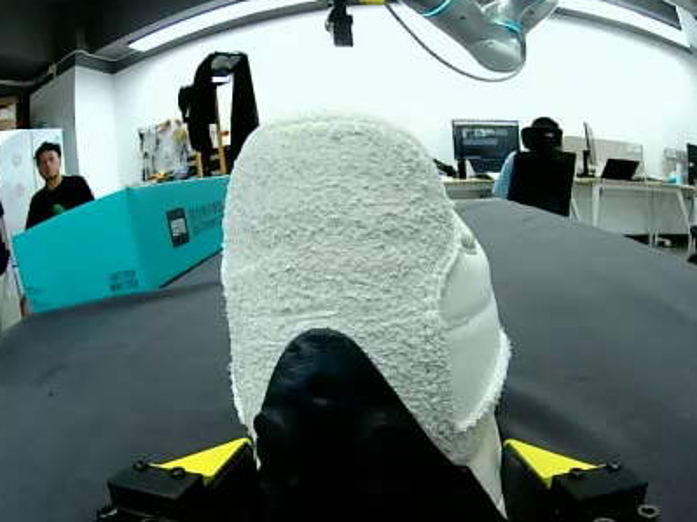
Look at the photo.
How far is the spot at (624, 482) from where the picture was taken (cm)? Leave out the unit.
5.2

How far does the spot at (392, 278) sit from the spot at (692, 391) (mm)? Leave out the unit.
173

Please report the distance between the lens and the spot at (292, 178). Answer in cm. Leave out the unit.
7.9

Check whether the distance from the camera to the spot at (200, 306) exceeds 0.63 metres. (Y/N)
N

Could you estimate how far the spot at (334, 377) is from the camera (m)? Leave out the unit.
0.077

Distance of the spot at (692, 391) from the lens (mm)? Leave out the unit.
113

